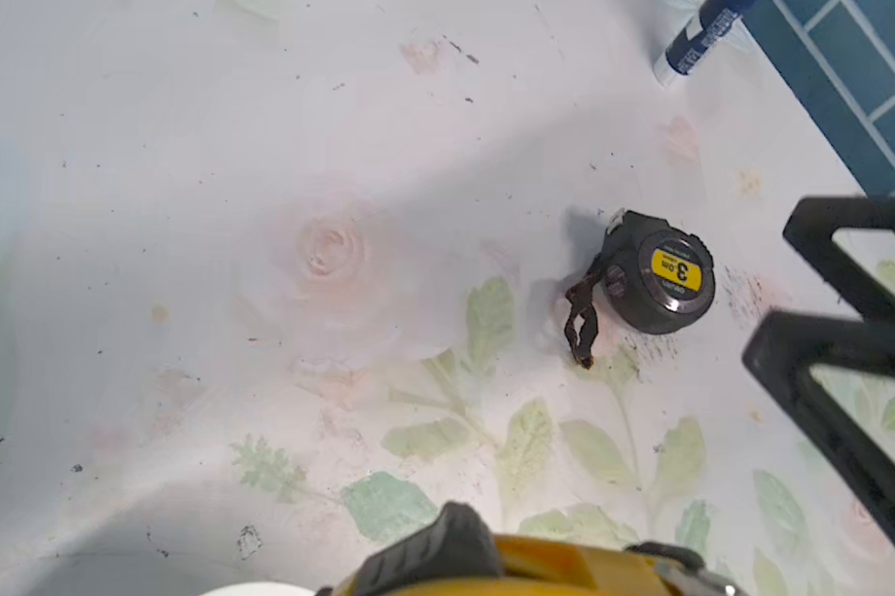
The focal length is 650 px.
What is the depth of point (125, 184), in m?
0.306
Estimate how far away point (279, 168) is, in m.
0.340
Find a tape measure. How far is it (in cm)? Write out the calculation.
Position in the image: (652, 264)
Edges: (570, 304), (705, 247)
Size in pixels = sqrt((705 - 570)^2 + (304 - 247)^2) = 147 px
Actual size: about 8.6 cm
Distance from the camera = focal length * actual size / size in pixels = 650 * 8.6 / 147 = 38.0 cm
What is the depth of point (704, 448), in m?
0.387
